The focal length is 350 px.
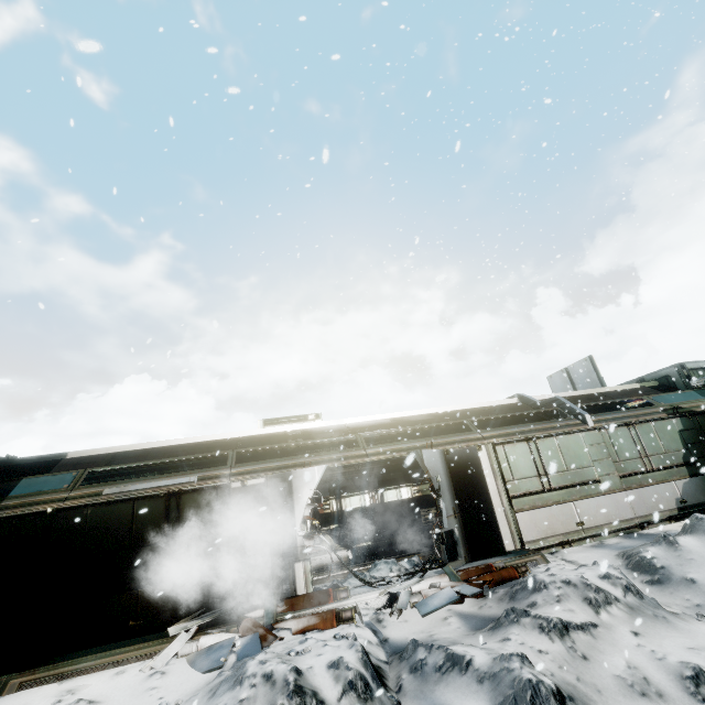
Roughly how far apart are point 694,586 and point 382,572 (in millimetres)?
6056

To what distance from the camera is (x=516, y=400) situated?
14.2 metres

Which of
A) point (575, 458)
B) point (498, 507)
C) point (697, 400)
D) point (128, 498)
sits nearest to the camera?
point (128, 498)

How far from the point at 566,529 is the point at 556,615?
4.89 meters

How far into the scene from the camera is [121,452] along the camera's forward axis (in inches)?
427

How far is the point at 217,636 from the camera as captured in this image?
6.41m

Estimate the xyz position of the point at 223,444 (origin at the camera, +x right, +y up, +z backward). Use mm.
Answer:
(-4102, -2915, -11172)

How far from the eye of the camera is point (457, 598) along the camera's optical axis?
6457 millimetres

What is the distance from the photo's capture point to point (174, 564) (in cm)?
762

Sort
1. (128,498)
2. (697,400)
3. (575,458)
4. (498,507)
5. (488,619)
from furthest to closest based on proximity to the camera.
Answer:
1. (697,400)
2. (575,458)
3. (498,507)
4. (128,498)
5. (488,619)

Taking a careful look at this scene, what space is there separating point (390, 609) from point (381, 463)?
9113 millimetres

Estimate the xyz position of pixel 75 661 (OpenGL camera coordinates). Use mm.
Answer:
(-4958, -5530, -6309)

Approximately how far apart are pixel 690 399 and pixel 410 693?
14.4 metres

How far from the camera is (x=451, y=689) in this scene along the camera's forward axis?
4.37m

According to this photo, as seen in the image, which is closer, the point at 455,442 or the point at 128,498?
the point at 128,498

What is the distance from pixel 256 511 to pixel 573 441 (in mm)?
9163

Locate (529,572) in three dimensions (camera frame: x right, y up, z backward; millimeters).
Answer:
(3619, -4498, -7215)

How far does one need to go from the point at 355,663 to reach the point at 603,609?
12.9 ft

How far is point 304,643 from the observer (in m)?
5.37

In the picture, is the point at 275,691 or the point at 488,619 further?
the point at 488,619

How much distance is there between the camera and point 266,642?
19.8ft

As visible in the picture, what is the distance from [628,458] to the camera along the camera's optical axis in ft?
34.6
